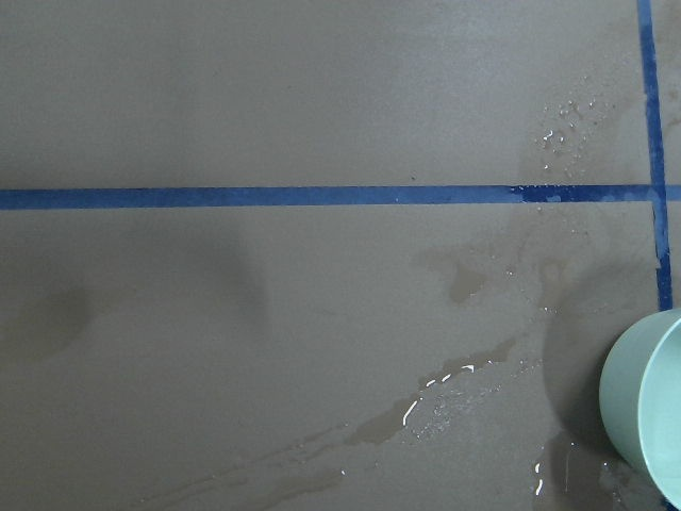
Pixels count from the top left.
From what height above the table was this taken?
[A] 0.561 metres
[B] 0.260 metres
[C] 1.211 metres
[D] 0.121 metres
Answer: B
